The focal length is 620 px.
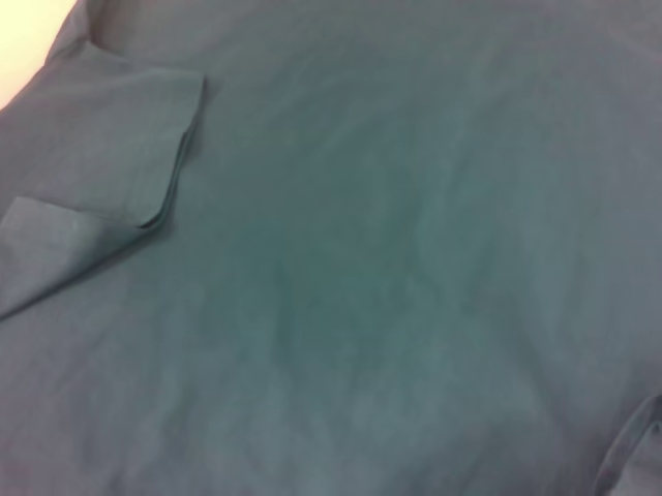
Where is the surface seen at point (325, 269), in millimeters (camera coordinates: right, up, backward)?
(-6, -10, -304)

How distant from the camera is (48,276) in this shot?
305 millimetres

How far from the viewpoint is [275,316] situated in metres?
0.293

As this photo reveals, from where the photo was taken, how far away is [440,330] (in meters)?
0.286

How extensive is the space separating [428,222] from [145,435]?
0.538ft

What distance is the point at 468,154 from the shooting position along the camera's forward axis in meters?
0.333

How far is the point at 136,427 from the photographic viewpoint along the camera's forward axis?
0.271 m

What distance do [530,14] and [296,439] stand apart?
28.0 centimetres

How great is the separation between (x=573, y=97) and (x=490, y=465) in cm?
20.5

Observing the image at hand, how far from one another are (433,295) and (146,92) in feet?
0.671

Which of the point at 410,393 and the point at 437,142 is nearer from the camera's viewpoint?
the point at 410,393

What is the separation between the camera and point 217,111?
35.6cm

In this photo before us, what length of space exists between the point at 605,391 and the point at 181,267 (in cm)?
20.2

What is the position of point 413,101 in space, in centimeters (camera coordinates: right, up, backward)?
(4.2, 8.3, -35.2)

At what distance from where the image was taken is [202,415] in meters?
0.272

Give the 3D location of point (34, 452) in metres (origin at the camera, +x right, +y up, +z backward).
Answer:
(-0.128, -0.086, -0.268)

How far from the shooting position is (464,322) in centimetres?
28.7

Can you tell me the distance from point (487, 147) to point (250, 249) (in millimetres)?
136

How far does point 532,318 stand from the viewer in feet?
0.941
